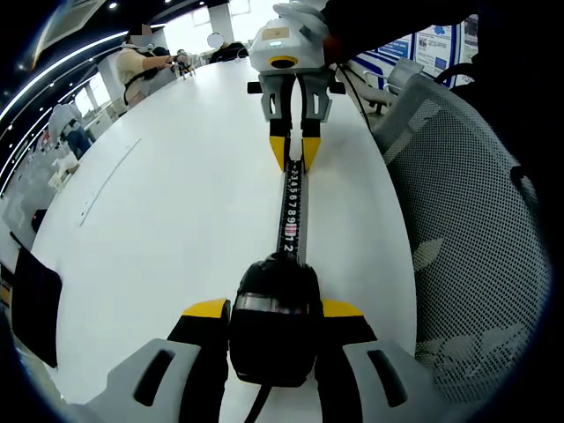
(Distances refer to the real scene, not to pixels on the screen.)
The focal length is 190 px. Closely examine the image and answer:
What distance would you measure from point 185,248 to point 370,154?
0.300 meters

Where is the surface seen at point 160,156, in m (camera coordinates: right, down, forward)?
(-0.243, -0.120, 0.323)

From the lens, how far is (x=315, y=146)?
21.4 cm

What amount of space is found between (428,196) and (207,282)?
0.286 metres

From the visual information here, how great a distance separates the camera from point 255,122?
35.2 centimetres

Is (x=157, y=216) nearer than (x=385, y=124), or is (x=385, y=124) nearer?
(x=157, y=216)

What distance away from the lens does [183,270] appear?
0.181 m

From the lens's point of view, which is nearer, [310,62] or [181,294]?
[310,62]

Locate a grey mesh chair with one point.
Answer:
(476, 228)

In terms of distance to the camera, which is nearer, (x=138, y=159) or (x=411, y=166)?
(x=411, y=166)

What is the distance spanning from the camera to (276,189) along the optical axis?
237mm

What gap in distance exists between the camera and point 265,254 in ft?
0.617

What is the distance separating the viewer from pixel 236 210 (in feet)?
0.729

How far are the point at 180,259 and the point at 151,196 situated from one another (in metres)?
0.142

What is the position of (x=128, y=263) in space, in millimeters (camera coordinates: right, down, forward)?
(-202, 67, 187)

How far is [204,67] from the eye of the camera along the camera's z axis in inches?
46.05

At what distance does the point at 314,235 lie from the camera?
0.640ft

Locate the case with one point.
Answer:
(274, 317)

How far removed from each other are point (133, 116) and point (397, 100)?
40.34 inches
